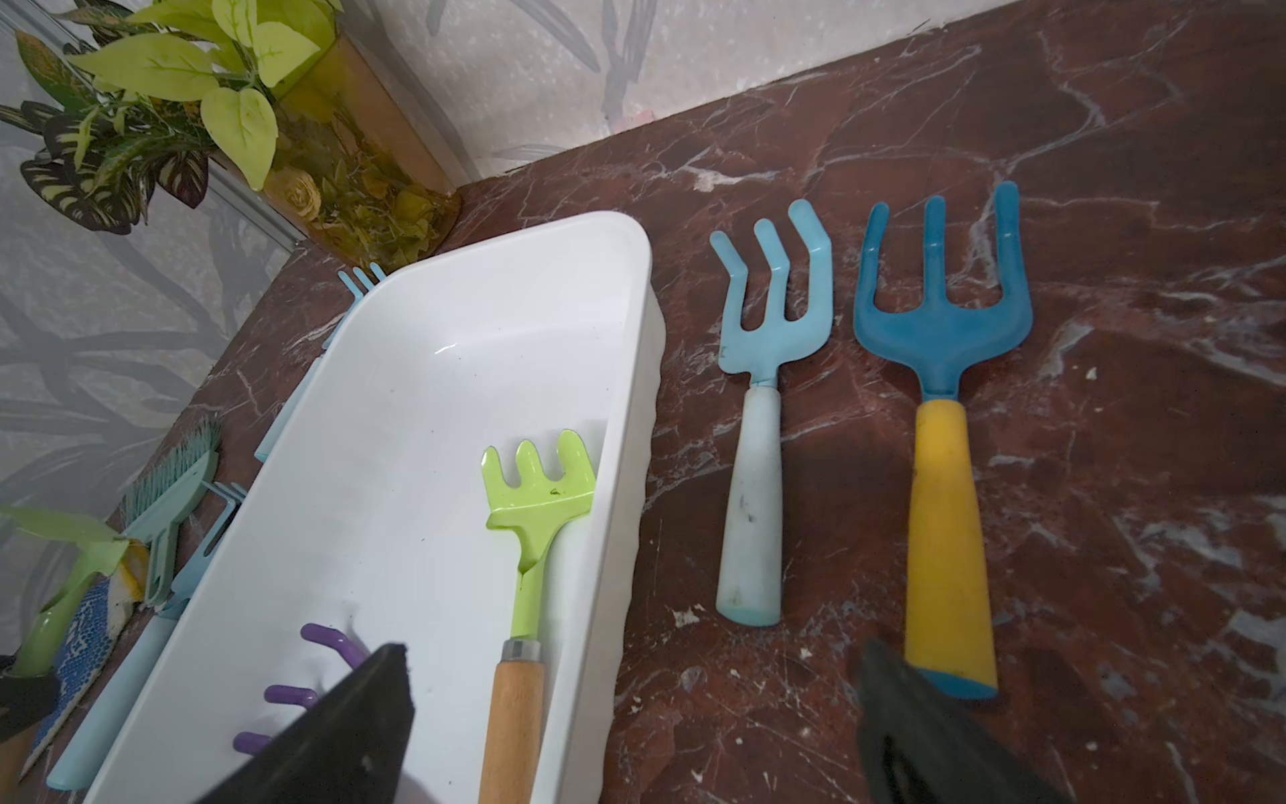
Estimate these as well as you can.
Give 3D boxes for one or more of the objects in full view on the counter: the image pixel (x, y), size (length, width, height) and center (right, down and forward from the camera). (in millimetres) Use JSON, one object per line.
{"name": "light blue garden fork", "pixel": [749, 589], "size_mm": [203, 60, 25], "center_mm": [64, -3, 231]}

